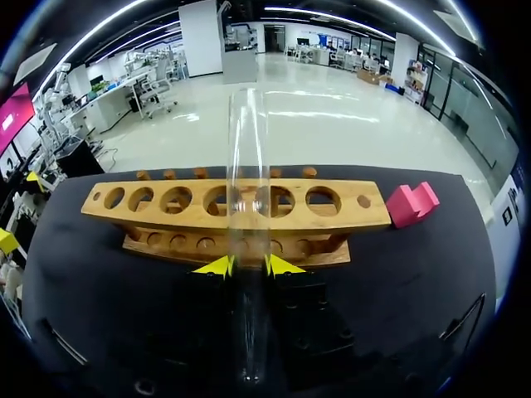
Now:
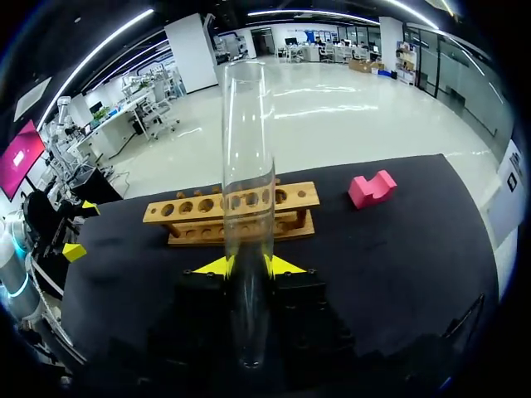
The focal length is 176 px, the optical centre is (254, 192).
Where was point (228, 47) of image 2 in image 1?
[239, 38]
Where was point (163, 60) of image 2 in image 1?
[171, 42]
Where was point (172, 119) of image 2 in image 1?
[170, 100]
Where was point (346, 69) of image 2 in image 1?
[354, 77]
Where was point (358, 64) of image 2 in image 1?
[367, 74]
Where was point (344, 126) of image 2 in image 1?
[346, 132]
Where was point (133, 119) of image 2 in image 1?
[130, 96]
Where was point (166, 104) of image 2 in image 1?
[166, 83]
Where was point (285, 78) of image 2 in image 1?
[291, 77]
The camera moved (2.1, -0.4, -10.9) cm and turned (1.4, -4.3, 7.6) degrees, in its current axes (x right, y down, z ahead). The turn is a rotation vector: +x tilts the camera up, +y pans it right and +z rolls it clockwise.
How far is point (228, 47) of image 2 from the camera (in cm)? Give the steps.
Match in image 1: (239, 38)
Lens distortion: too large to triangulate
Depth by eye ≈ 398.0 cm
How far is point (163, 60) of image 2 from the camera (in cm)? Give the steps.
Match in image 1: (171, 42)
Lens distortion: too large to triangulate
Depth by eye ≈ 371.2 cm
